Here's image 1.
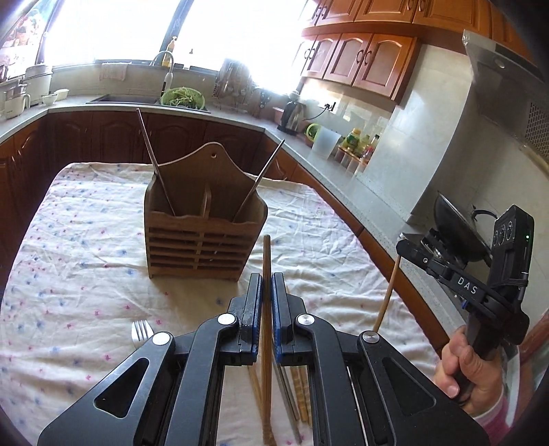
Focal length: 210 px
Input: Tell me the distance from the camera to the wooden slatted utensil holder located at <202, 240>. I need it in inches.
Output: ~9.9 in
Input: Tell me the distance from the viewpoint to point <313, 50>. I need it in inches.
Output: ~45.8 in
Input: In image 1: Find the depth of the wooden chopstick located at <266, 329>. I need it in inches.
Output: ~4.3 in
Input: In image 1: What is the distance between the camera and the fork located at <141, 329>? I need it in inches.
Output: ~7.8 in
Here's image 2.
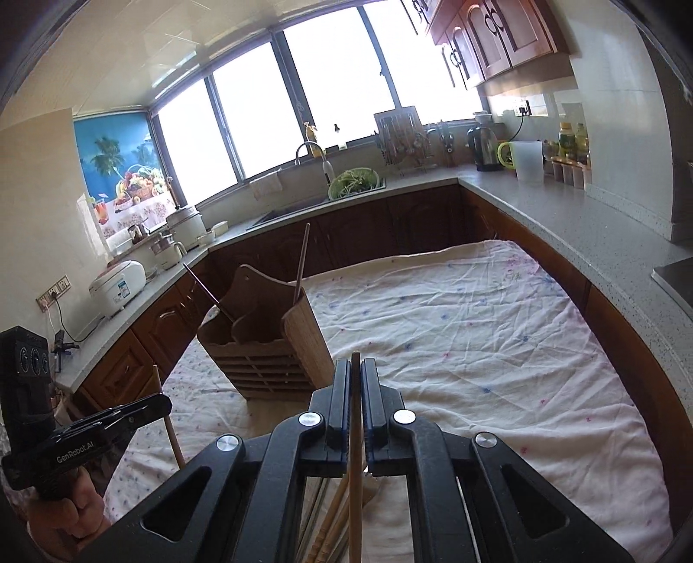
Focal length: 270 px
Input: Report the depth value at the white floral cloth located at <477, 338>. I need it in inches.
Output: ~13.4 in
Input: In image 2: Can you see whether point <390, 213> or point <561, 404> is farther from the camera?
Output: point <390, 213>
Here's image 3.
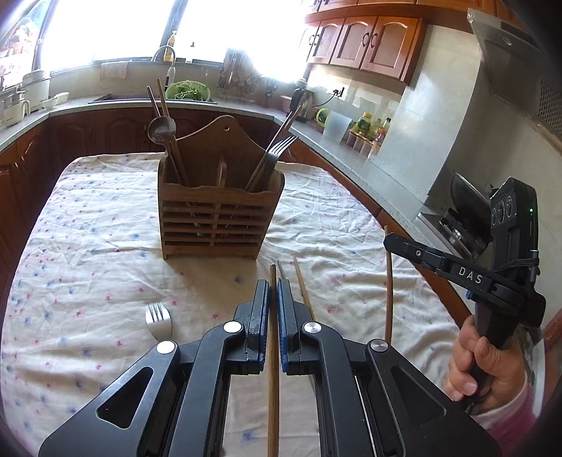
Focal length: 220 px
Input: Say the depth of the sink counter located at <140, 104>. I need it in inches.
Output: ~33.2 in
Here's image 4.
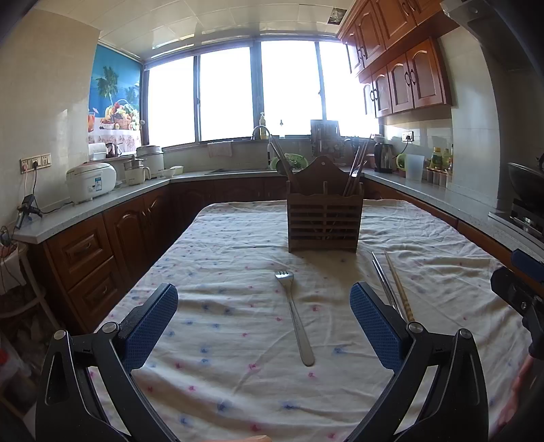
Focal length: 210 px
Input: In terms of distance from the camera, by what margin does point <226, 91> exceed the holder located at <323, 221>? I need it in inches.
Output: ~58.4 in
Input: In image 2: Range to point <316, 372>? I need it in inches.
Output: ~12.4 in
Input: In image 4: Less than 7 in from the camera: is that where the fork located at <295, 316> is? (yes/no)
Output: no
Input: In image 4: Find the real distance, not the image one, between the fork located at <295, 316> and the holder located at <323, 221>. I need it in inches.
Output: ~7.8 in
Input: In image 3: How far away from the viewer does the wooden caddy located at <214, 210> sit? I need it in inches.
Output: ~9.7 in
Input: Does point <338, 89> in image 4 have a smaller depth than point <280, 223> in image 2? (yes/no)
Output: no
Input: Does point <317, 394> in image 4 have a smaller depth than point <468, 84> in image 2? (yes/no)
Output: yes
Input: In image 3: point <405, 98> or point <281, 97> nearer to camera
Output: point <405, 98>
